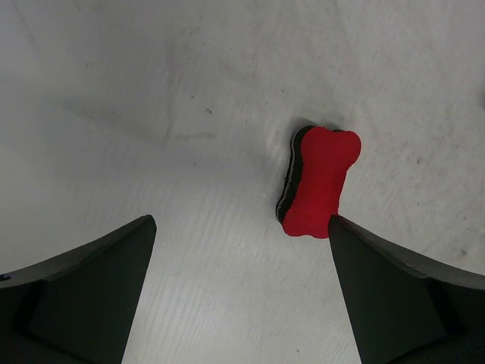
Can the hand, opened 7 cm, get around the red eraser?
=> yes
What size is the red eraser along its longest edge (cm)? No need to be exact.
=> 7 cm
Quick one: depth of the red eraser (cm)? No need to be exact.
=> 18 cm
